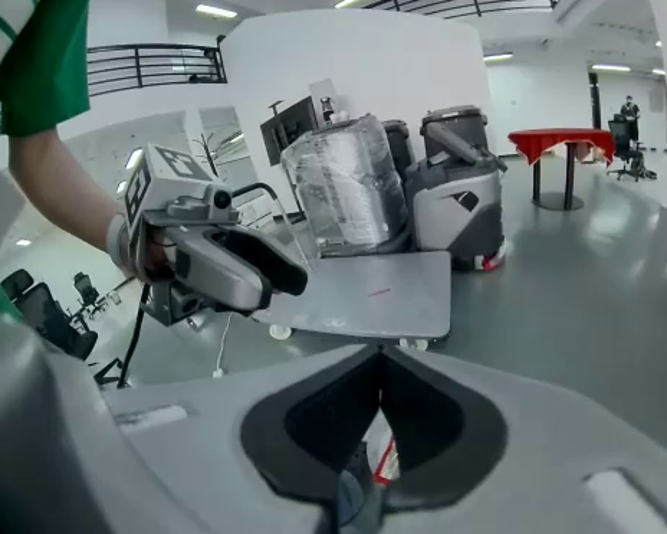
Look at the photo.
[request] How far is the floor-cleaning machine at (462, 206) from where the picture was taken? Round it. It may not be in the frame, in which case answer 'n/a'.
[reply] Measured from the camera, the floor-cleaning machine at (462, 206) is 99 cm away.
